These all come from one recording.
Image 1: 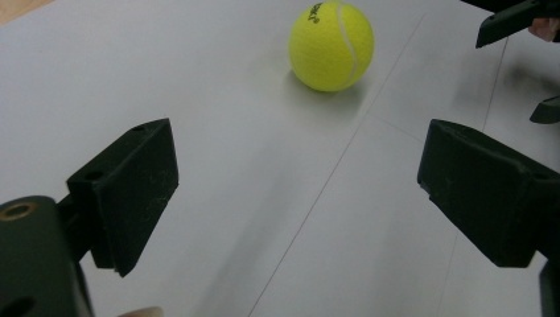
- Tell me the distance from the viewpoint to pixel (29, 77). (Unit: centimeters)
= 21.6
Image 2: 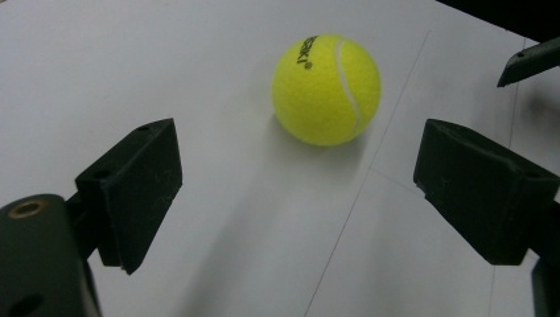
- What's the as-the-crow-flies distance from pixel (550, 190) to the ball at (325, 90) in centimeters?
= 10.2
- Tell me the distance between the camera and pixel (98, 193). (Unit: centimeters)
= 6.4
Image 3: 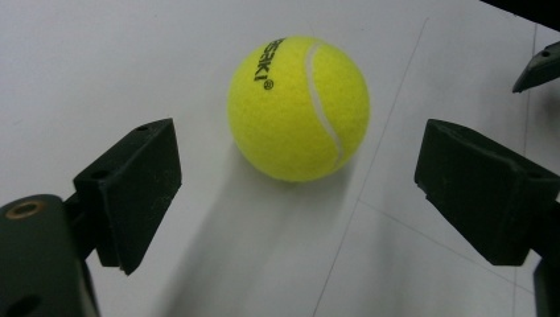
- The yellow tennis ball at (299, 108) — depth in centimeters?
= 10.7
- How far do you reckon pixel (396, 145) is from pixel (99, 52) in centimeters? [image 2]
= 23.0
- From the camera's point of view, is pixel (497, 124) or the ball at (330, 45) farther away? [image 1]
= pixel (497, 124)
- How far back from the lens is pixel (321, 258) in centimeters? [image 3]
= 14.0
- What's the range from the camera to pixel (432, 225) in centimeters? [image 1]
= 19.1
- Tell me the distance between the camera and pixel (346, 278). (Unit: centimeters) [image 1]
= 16.6
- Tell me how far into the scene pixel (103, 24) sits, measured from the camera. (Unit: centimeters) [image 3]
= 18.7
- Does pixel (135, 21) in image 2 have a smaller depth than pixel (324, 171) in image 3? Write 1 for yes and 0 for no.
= 0
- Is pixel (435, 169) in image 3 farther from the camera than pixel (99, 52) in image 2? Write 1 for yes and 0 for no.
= 0
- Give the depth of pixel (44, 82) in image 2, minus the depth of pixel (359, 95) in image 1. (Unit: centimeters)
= -5.9
